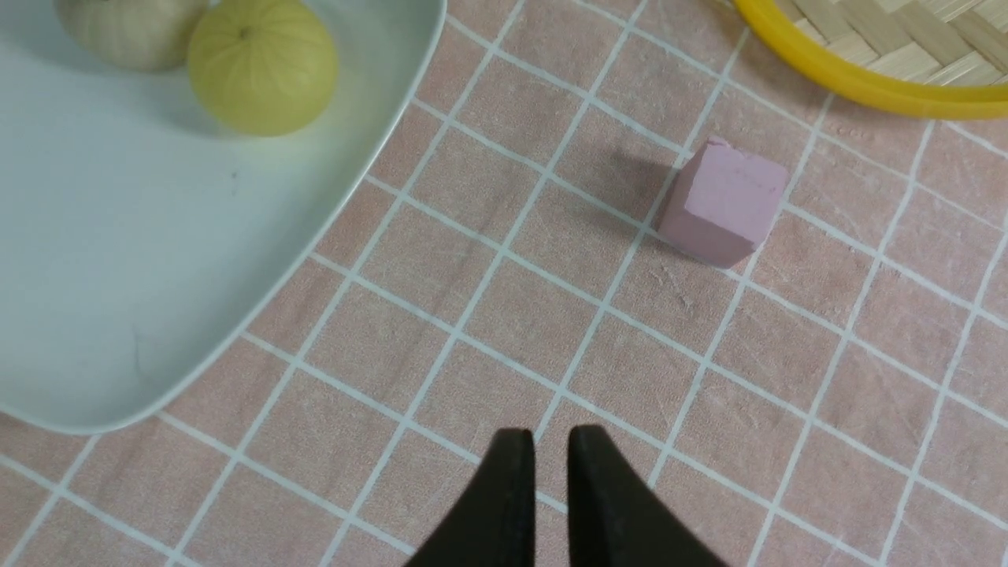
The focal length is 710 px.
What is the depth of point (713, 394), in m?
0.298
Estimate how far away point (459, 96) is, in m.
0.319
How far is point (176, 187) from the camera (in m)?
0.291
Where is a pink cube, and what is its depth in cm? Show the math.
Location: (729, 183)
Edge pixels: (699, 259), (746, 153)
Size in the image = sqrt((746 - 699)^2 + (259 - 153)^2) = 116 px
Physical size: about 4.7 cm
Distance = focal length * physical size / size in the image = 710 * 4.7 / 116 = 28.8 cm
